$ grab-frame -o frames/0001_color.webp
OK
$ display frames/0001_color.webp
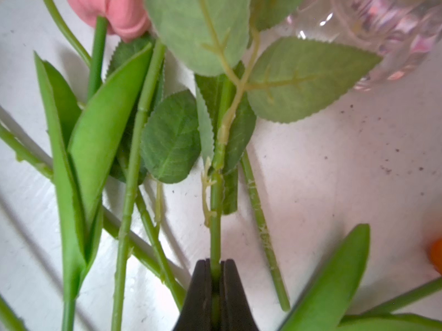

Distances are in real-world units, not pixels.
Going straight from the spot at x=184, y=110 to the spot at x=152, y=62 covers 2.8 cm.
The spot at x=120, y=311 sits 11.0 cm from the camera.
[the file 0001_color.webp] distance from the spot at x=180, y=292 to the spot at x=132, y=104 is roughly 10.2 cm
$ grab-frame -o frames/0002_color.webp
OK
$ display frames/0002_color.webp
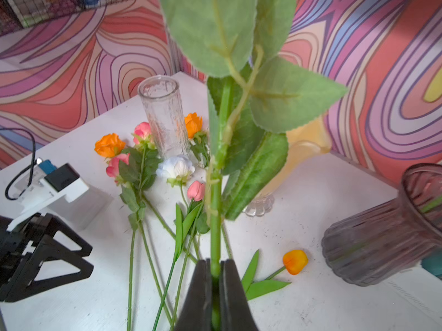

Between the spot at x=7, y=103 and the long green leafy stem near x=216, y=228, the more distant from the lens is the spot at x=7, y=103.
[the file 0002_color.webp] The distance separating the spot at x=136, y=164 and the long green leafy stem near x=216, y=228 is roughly 41.2 cm.
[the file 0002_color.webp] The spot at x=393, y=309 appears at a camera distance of 32.3 cm.
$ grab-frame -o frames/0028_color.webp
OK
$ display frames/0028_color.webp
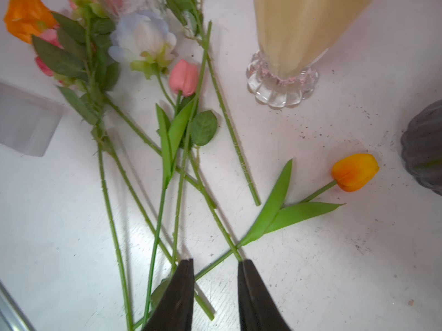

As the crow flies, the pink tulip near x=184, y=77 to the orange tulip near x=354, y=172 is 23.0 cm.
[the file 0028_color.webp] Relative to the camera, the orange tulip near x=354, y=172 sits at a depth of 20.4 cm.
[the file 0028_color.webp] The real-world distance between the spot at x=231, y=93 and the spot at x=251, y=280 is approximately 23.7 cm.
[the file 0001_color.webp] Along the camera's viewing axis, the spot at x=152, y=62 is 9.2 cm out.
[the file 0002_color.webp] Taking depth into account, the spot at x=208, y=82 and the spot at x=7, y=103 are 68.5 cm apart.
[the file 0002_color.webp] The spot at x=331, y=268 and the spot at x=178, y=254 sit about 28.7 cm from each other.
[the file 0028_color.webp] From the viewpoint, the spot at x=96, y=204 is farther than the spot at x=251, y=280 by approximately 19.0 cm.
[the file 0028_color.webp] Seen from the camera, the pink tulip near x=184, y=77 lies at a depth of 24.3 cm.
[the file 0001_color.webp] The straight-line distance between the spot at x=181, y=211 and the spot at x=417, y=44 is 15.1 cm.
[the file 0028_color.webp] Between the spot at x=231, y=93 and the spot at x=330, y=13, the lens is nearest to the spot at x=330, y=13.
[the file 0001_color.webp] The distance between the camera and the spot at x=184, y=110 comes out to 9.3 cm.
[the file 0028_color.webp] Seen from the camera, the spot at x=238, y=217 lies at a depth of 23.7 cm.
